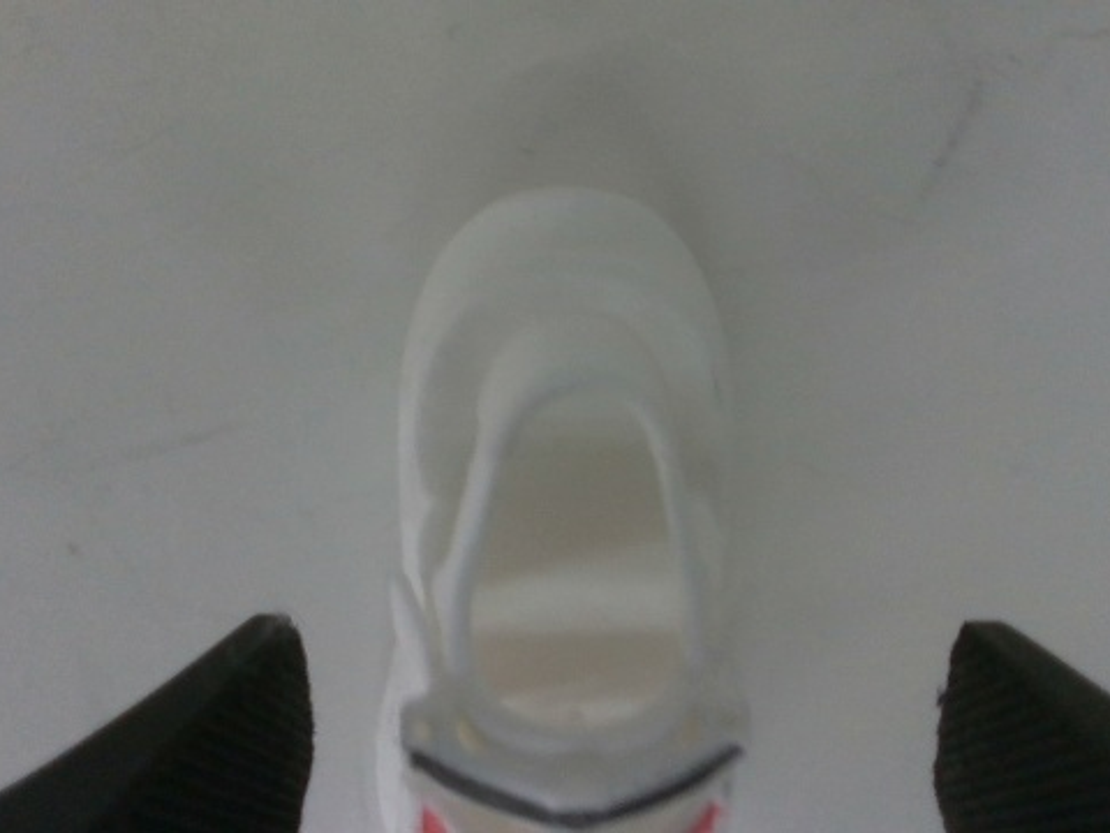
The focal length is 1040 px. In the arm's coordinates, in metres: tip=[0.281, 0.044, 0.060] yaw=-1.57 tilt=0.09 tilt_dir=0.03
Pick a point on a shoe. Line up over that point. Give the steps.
Shoe: at (570, 500)
Going straight down, the gripper lands at: (616, 546)
Gap right in the picture ≈ -0.007 m
Gap up in the picture ≈ 0.008 m
Picture right, in the arm's axes = (cos(yaw), sin(yaw)) = (cos(-1.57), sin(-1.57)) = (0.001, -1.000)
Picture up, in the arm's axes = (-sin(yaw), cos(yaw)) = (1.000, 0.001)
Move = gap right × picture right + gap up × picture up = -0.007 × (0.001, -1.000) + 0.008 × (1.000, 0.001) = (0.008, 0.007) m
Target = tip + move = (0.281, 0.044) + (0.008, 0.007) = (0.289, 0.051) m
Distance to move = √(0.008² + 0.007²) = 0.011 m
Lined up to begin with (within 0.02 m)? 0.011 < 0.02, so yes
